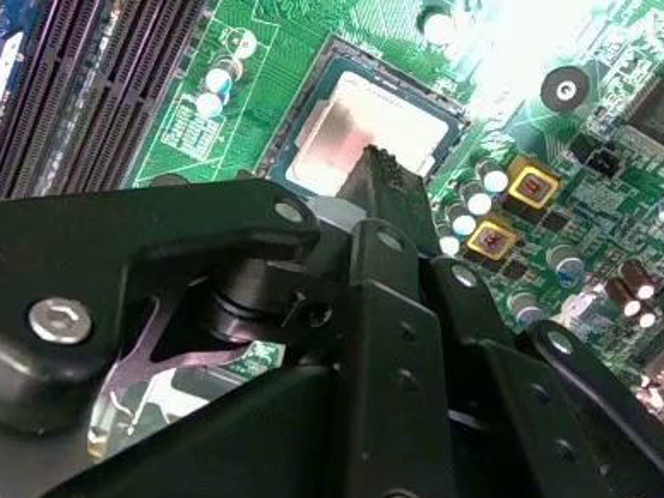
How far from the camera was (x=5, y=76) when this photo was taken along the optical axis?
0.146m

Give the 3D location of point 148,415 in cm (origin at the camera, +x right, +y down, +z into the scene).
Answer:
(-5.4, 4.8, 19.8)

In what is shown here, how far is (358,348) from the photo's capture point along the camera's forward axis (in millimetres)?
88

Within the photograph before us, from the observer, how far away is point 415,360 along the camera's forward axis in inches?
3.54

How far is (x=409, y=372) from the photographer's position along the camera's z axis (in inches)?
3.43

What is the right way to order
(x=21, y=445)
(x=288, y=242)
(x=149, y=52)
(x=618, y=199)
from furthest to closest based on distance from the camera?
(x=618, y=199)
(x=149, y=52)
(x=288, y=242)
(x=21, y=445)

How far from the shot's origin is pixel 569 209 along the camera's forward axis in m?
0.190

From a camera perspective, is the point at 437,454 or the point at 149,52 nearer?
the point at 437,454

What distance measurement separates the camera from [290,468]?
74 mm

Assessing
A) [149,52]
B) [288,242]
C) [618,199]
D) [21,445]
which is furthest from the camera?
[618,199]

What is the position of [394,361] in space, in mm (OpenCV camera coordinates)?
(8, 14, 87)

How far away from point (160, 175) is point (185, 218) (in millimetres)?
84

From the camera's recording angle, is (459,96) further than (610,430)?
Yes

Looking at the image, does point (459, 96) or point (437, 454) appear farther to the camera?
point (459, 96)

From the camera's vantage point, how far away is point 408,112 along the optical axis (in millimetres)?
168

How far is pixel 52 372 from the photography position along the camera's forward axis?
0.224 ft

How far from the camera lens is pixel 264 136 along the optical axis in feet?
0.574

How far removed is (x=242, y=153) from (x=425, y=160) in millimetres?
48

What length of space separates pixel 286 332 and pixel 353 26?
0.083m

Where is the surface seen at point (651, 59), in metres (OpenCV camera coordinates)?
(0.080, -0.047, 0.168)

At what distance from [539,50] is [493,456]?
4.37 inches

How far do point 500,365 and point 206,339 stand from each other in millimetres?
47

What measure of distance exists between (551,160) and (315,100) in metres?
0.066
